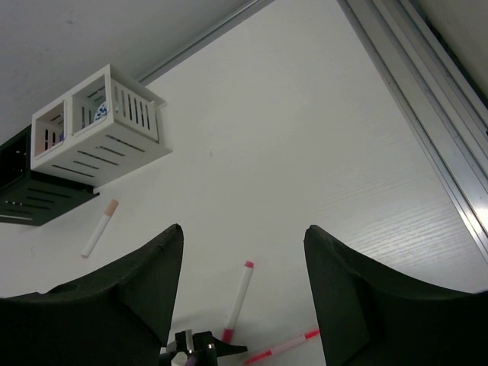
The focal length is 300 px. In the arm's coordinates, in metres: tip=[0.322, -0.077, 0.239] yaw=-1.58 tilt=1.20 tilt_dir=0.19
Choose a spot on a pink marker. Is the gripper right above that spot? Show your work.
Pink marker: pixel (232, 316)
Going straight down, the gripper lands at: (340, 257)
Gap right in the picture ≈ -0.146 m
Gap up in the picture ≈ -0.073 m
Picture right, in the arm's axes = (cos(yaw), sin(yaw)) = (cos(-1.58), sin(-1.58)) = (-0.009, -1.000)
Picture up, in the arm's axes = (-sin(yaw), cos(yaw)) = (1.000, -0.009)
Move = gap right × picture right + gap up × picture up = -0.146 × (-0.009, -1.000) + (-0.073) × (1.000, -0.009) = (-0.072, 0.147) m
Goal = tip + move = (0.322, -0.077) + (-0.072, 0.147) = (0.250, 0.070) m
Length of the move = √((-0.072)² + 0.147²) = 0.164 m
Lined up (within 0.02 m)? 0.164 ≥ 0.02, so no
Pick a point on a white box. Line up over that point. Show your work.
White box: pixel (78, 146)
Going straight down, the gripper lands at: (340, 257)
Gap right in the picture ≈ -0.346 m
Gap up in the picture ≈ 0.167 m
Picture right, in the arm's axes = (cos(yaw), sin(yaw)) = (cos(-1.58), sin(-1.58)) = (-0.009, -1.000)
Picture up, in the arm's axes = (-sin(yaw), cos(yaw)) = (1.000, -0.009)
Move = gap right × picture right + gap up × picture up = -0.346 × (-0.009, -1.000) + 0.167 × (1.000, -0.009) = (0.170, 0.344) m
Goal = tip + move = (0.322, -0.077) + (0.170, 0.344) = (0.492, 0.267) m
Length of the move = √(0.170² + 0.344²) = 0.384 m
Lined up before the move (within 0.02 m)? 0.384 ≥ 0.02, so no
